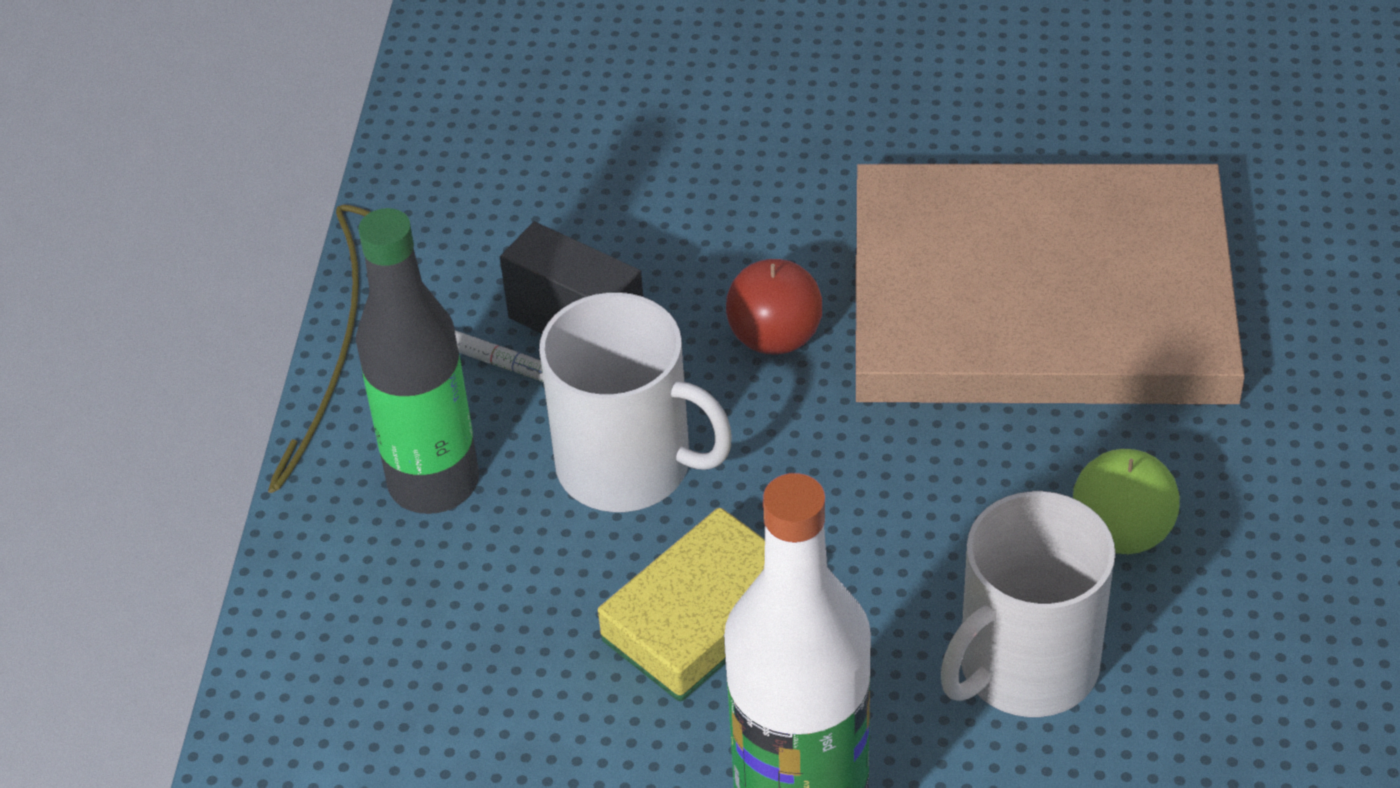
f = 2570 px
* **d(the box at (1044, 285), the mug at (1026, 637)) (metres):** 0.33
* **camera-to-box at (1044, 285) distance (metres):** 1.71
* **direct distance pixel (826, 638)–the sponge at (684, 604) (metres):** 0.25
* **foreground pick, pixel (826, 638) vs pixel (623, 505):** pixel (826, 638)
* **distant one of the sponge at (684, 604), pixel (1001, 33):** pixel (1001, 33)
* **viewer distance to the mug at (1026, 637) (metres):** 1.46
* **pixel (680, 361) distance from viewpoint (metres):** 1.58
